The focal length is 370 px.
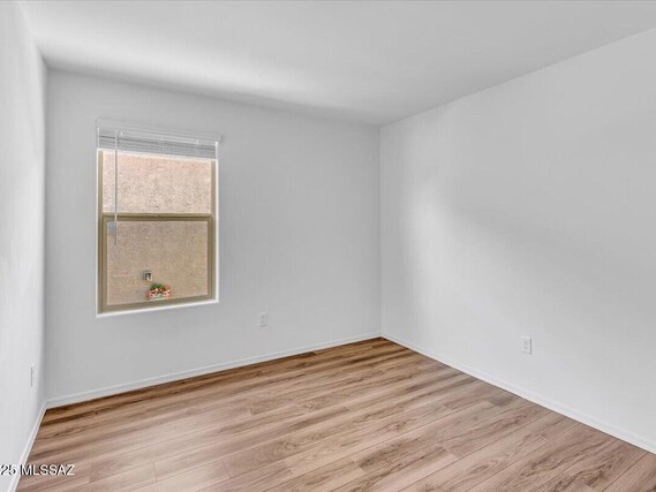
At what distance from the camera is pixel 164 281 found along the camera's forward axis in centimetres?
321

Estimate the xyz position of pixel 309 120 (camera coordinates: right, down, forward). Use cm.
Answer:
(-18, -127, 378)

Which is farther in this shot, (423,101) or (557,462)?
(423,101)

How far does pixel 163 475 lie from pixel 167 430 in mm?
462

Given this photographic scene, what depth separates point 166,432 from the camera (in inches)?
94.3

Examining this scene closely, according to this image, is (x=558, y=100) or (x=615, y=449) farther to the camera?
(x=558, y=100)

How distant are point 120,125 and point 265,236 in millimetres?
1453

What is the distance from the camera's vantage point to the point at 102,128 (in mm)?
2866

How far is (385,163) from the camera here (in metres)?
4.16

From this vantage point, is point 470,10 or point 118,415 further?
point 118,415

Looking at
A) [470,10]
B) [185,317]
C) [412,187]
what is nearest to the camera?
[470,10]

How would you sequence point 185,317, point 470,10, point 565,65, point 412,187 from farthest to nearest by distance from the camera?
point 412,187, point 185,317, point 565,65, point 470,10

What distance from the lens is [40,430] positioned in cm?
243

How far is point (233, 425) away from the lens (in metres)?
2.46

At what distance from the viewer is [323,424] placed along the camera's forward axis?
2437 mm

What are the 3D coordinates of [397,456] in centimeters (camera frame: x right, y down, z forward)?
(39, 118, 208)

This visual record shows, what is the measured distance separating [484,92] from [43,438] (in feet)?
12.9

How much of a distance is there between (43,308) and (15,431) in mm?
992

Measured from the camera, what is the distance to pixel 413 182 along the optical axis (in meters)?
3.79

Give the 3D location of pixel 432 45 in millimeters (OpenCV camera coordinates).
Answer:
(661, -1260, 2319)

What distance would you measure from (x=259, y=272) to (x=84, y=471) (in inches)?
75.2

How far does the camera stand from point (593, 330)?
92.3 inches

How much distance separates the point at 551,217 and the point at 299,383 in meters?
2.31
